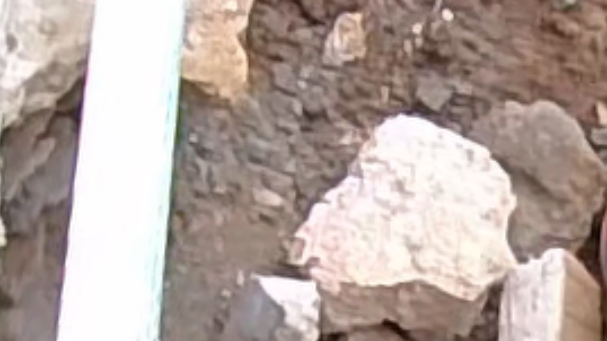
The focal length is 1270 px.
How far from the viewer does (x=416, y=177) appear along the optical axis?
59.3 centimetres

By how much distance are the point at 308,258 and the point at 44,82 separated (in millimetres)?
203

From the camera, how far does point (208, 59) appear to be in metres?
0.45

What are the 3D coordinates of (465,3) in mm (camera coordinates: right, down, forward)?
(82, -84, 640)

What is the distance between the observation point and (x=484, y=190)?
0.58 m

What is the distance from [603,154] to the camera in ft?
2.04

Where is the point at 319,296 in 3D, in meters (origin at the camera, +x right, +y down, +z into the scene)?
(0.007, 0.058, 0.582)

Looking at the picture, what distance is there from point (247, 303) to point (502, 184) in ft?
0.43

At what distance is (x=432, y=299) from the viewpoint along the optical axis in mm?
565

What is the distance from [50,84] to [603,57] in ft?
1.00

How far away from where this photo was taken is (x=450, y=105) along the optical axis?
64.0 cm

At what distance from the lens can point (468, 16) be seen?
0.64 meters

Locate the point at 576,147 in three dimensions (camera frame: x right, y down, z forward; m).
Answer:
(0.132, -0.011, 0.610)

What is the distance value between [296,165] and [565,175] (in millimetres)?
135

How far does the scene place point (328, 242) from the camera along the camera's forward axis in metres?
0.59

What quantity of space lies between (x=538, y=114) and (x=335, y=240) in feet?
0.38

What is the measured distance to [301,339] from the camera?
0.55m
